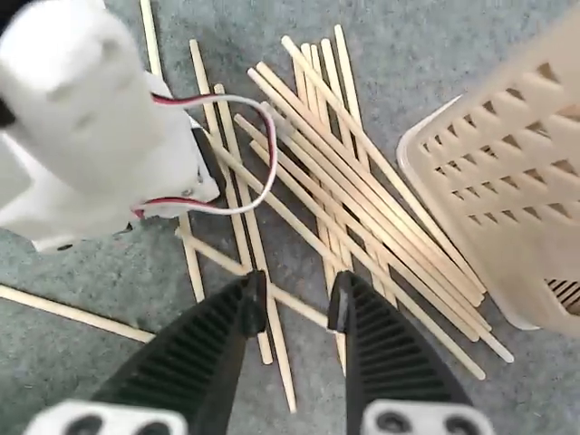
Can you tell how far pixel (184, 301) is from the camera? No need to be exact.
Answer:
0.24 meters or so.
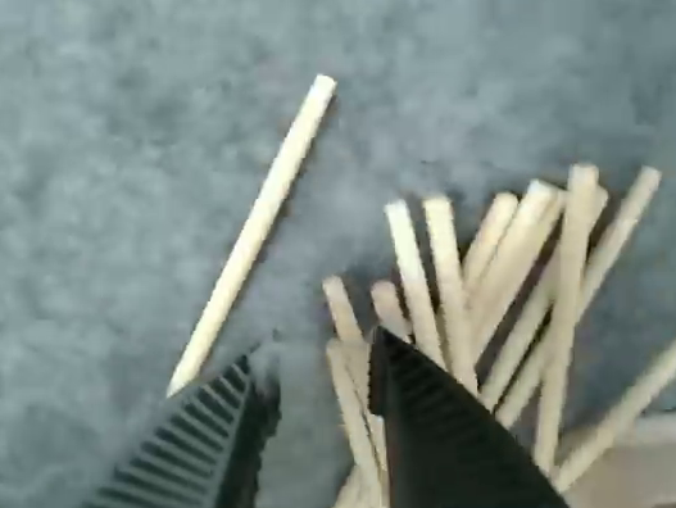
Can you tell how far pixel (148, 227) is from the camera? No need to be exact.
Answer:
0.14 meters or so.
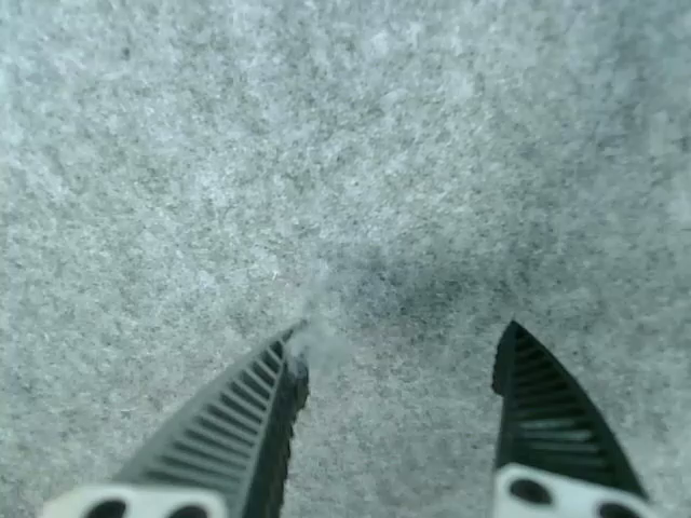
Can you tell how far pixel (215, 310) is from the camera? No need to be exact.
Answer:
0.15 meters or so.
